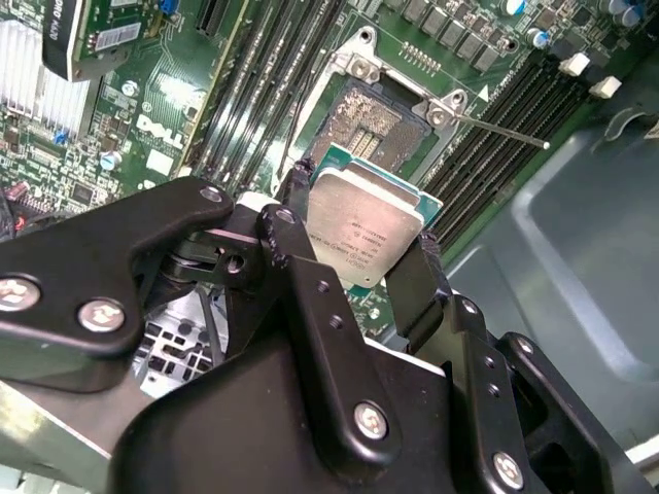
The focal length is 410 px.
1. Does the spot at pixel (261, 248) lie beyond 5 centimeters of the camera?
yes
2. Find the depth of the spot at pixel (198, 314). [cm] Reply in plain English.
The depth is 32.1 centimeters.
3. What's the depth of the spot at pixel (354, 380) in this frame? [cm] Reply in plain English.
The depth is 6.8 centimeters.
